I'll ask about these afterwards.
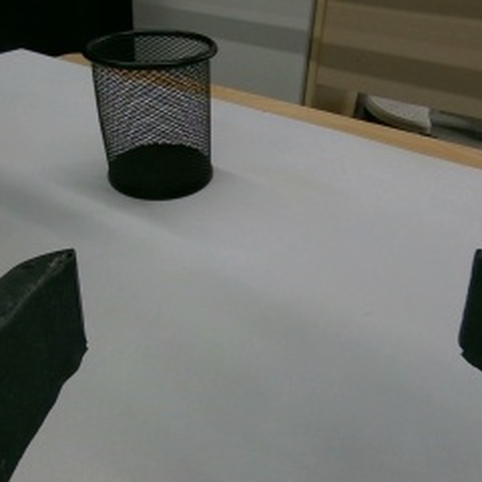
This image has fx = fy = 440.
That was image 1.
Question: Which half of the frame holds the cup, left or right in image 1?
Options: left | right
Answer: left

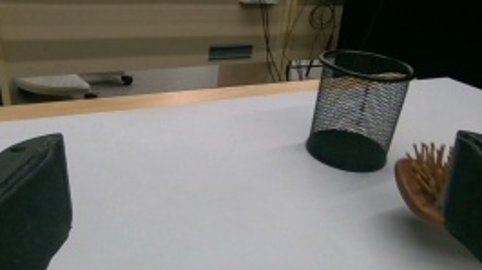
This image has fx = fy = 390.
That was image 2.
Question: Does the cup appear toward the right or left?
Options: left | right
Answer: right

